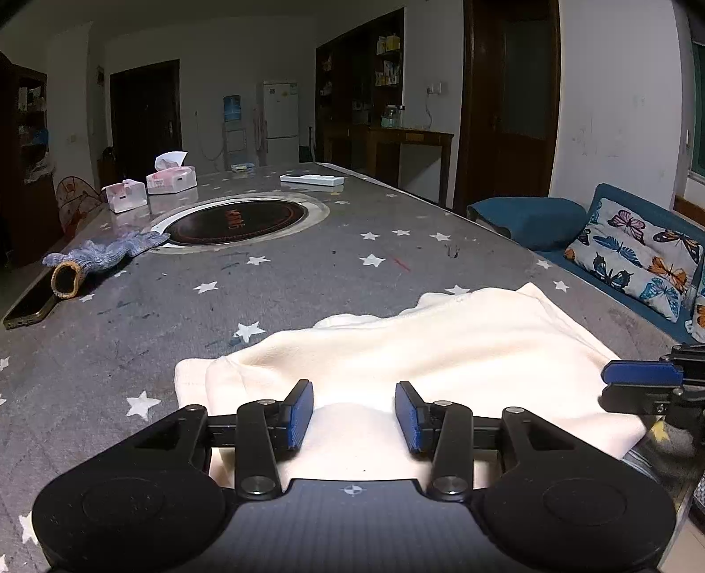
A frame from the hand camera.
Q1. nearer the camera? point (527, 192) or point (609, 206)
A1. Point (609, 206).

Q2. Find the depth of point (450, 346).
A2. 17.3 cm.

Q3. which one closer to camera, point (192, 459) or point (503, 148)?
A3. Point (192, 459).

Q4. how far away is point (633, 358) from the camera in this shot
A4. 19.5 cm.

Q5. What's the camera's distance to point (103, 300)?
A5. 26.4 cm.

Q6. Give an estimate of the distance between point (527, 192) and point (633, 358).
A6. 213.1 cm.

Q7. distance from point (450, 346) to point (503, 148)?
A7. 240.3 cm.

